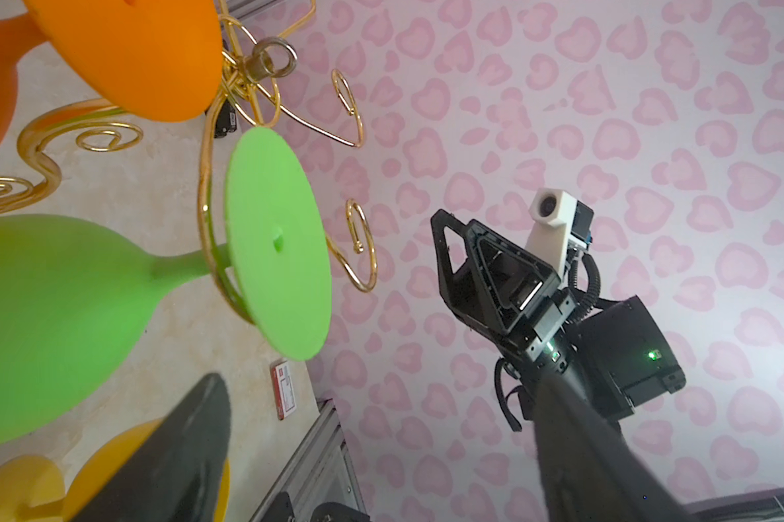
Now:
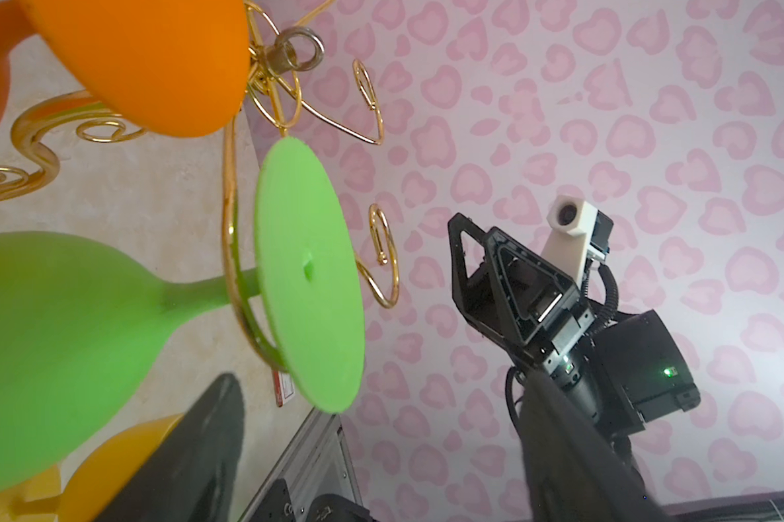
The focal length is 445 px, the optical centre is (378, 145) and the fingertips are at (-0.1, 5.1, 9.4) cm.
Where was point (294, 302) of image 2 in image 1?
[264, 269]
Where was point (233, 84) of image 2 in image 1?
[206, 79]
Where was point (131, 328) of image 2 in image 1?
[122, 295]
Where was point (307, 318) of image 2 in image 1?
[276, 283]
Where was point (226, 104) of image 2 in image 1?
[200, 94]
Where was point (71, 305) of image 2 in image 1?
[67, 282]
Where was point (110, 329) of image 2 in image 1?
[101, 303]
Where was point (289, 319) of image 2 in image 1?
[259, 283]
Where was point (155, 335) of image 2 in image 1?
[144, 302]
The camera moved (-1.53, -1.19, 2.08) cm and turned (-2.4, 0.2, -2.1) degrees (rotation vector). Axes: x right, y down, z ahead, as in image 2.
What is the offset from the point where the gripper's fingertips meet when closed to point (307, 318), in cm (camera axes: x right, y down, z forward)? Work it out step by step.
In image 1: (276, 283)
Lens distortion: small
Without the rotation = (276, 283) rotated by (2.4, -0.2, 2.1) degrees = (271, 259)
Shift in y = 259 − 318 = -59 px
Pixels from centre = 259 − 145 = 114 px
Depth = (focal length × move down − pixels from centre × move ahead) / shift = (445 × (-1.19) − 114 × 2.08) / (-59) = (-529.55 − 237.12) / (-59) = -766.67 / (-59) = 13.0 cm
Right of the camera ≈ -2.1 cm
Down from the camera ≈ 4.7 cm
From the fingertips = (right, down, depth) − fingertips = (-2.1, 4.7, 13.0) − (-0.1, 5.1, 9.4) = (-2.0, -0.4, 3.6) cm
If I closed now, would that point be between the fingertips? no
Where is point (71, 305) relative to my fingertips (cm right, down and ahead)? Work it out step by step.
In image 1: (67, 282)
Lens distortion: small
Without the rotation = (67, 282) rotated by (2.4, -0.2, 2.1) degrees = (64, 251)
Shift in y = 251 − 305 = -54 px
Pixels from centre = 251 − 145 = 106 px
Depth = (focal length × move down − pixels from centre × move ahead) / shift = (445 × (-1.19) − 106 × 2.08) / (-54) = (-529.55 − 220.48) / (-54) = -750.03 / (-54) = 13.9 cm
Right of the camera ≈ -9.6 cm
Down from the camera ≈ 4.7 cm
From the fingertips = (right, down, depth) − fingertips = (-9.6, 4.7, 13.9) − (-0.1, 5.1, 9.4) = (-9.5, -0.4, 4.5) cm
If I closed now, would that point be between the fingertips? no
